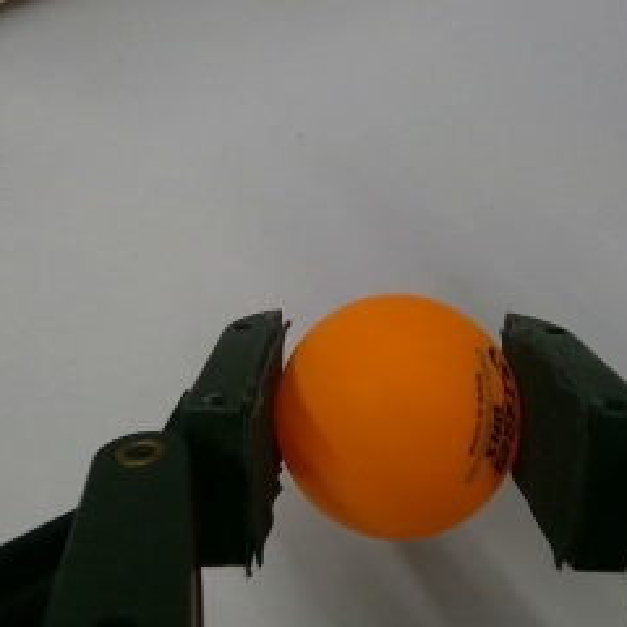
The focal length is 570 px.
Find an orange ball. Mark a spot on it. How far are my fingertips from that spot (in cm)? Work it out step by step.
Where the fingertips would meet: pixel (381, 346), depth ≈ 11.2 cm
Orange ball: pixel (395, 398), depth ≈ 6.9 cm
Forward = object depth − fingertip depth = 6.9 − 11.2 = -4.3 cm
Right of the fingertips ≈ -0.2 cm
Down from the fingertips ≈ 0.4 cm
Distance = √(forward² + right² + down²) = √((-4.3)² + (-0.2)² + 0.4²) = 4.3 cm
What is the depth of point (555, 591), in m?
0.129
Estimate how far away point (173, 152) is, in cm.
19.5
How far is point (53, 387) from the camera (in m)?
0.157
